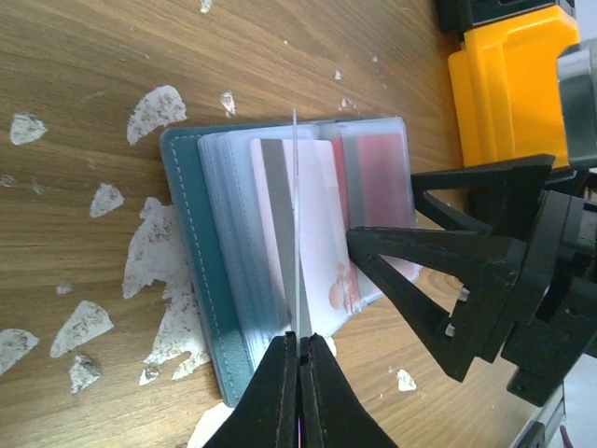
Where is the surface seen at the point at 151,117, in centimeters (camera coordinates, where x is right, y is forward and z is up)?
(-5.0, 12.4, 3.8)

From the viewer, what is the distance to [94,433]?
108mm

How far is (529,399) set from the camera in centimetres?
14.5

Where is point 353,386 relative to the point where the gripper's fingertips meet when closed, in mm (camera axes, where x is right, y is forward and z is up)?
(30, 105, -53)

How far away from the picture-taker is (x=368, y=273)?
7.03 inches

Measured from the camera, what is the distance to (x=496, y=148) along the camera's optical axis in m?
0.294

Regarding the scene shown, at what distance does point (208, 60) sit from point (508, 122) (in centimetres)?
25.2

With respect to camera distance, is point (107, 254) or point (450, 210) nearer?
point (107, 254)

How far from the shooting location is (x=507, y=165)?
0.195 metres

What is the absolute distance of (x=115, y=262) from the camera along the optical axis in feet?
0.373

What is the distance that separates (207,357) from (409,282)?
99 mm

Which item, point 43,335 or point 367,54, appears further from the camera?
point 367,54

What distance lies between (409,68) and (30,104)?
0.242 meters

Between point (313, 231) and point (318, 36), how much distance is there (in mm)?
106

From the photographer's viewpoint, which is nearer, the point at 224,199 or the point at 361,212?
the point at 224,199

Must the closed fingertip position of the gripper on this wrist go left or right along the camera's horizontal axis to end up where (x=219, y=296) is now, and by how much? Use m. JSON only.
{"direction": "left", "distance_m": 0.029}

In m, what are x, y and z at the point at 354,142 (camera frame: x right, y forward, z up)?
(0.029, 0.186, 0.043)

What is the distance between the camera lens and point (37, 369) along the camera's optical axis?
9.8cm

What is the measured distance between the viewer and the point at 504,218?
204 millimetres

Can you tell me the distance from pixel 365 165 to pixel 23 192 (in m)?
0.146

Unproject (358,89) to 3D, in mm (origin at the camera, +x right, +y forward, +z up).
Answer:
(36, 216, 82)

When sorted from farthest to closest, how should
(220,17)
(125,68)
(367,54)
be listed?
1. (367,54)
2. (220,17)
3. (125,68)

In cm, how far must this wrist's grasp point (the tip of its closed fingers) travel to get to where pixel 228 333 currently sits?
4.8

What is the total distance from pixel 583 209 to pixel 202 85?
0.538 feet

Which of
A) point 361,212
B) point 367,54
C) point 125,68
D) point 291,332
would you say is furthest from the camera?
point 367,54

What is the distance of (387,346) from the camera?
0.227 m

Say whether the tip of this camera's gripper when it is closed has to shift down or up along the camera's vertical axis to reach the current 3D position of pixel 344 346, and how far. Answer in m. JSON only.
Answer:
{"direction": "down", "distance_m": 0.030}
